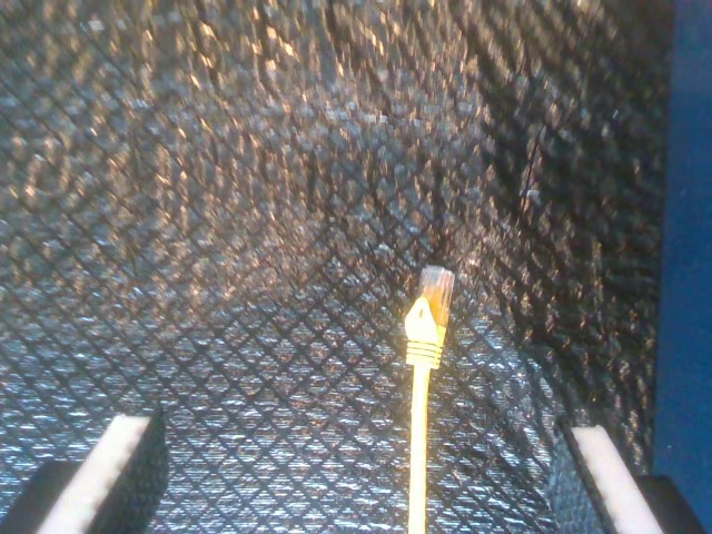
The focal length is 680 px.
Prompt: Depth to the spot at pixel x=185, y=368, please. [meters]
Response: ~0.256 meters

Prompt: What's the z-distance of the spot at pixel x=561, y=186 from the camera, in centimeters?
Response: ~26.3 centimeters

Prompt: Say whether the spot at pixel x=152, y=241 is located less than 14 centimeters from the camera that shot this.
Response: No

